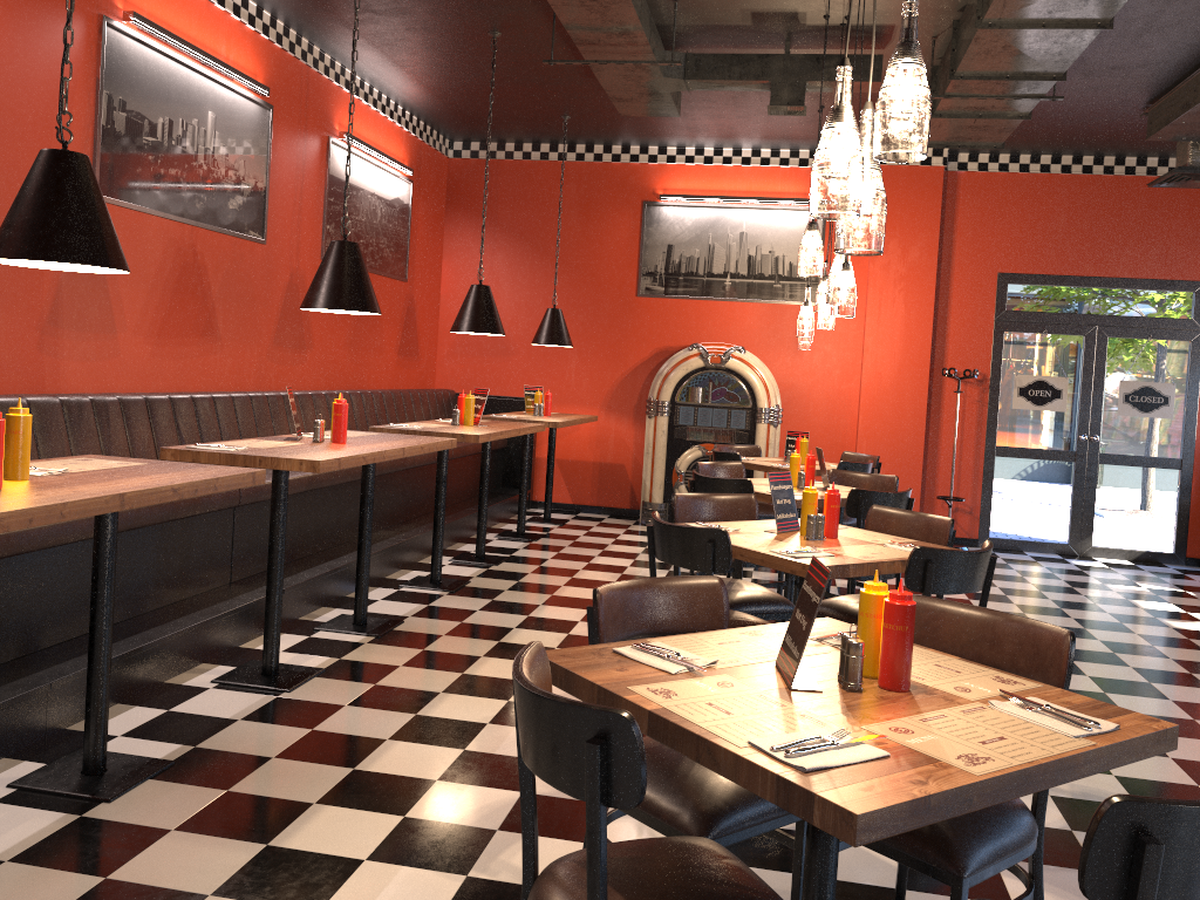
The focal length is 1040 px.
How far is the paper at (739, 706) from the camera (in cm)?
204.4
